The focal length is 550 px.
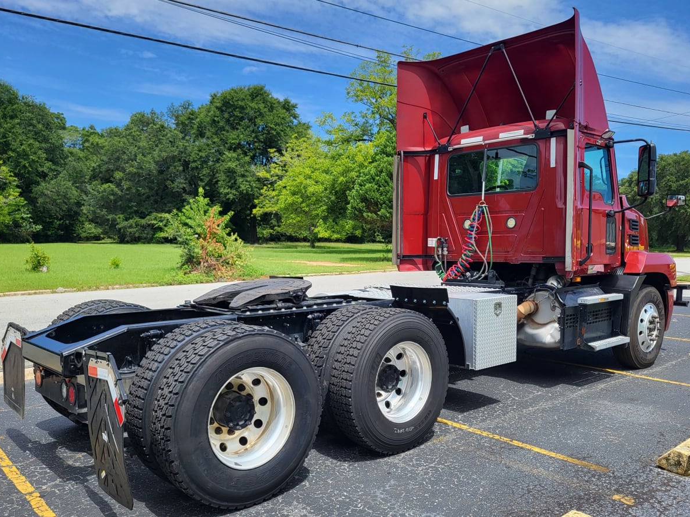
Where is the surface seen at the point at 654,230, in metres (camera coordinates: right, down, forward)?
(29.39, -2.64, 51.95)

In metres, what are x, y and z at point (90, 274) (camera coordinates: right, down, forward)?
(-8.73, 0.55, 18.74)

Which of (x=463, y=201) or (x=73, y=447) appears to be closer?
(x=73, y=447)

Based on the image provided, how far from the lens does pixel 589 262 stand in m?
6.01

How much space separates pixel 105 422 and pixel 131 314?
167 centimetres

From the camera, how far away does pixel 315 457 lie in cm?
407

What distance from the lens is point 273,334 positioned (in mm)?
3385

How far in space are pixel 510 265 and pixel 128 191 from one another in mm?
61135

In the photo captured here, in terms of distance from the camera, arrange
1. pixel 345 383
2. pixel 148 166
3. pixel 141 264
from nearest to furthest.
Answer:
pixel 345 383
pixel 141 264
pixel 148 166

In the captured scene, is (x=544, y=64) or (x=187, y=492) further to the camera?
(x=544, y=64)

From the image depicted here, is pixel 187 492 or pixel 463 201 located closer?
pixel 187 492

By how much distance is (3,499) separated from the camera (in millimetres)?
3393

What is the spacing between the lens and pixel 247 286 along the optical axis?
4.63 meters

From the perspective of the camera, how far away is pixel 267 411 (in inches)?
136

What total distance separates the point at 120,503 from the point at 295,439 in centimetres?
104

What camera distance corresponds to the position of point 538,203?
5.90 meters

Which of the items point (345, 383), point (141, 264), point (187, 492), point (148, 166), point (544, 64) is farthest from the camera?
point (148, 166)

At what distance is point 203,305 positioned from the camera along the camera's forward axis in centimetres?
466

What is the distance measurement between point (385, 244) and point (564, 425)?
143 ft

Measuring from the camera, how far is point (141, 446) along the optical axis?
299 cm

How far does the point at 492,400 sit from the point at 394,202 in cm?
269

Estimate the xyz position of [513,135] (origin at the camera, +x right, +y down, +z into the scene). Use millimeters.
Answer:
(1874, -1365, 6064)

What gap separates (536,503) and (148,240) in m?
61.0
